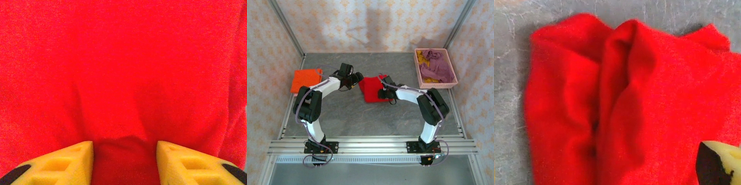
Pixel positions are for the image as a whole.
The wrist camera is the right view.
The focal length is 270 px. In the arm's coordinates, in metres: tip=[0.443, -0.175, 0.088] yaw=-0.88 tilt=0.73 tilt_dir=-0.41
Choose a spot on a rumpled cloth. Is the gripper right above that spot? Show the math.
Rumpled cloth: pixel (635, 110)
Going straight down, the gripper lands at: (513, 104)
Gap right in the image: about 0.054 m
Gap up in the image: about -0.004 m
Image right, in the arm's axes = (cos(yaw), sin(yaw)) = (cos(-0.88), sin(-0.88)) = (0.637, -0.771)
Image up, in the arm's axes = (-sin(yaw), cos(yaw)) = (0.771, 0.637)
Move = gap right * image right + gap up * image up = 0.054 * (0.637, -0.771) + (-0.004) * (0.771, 0.637) = (0.031, -0.044) m
New position = tip + move = (0.443, -0.175) + (0.031, -0.044) = (0.474, -0.219) m
Distance to move = sqrt(0.031^2 + (-0.044)^2) = 0.054 m
Lined up (within 0.02 m)? 0.054 >= 0.02, so no
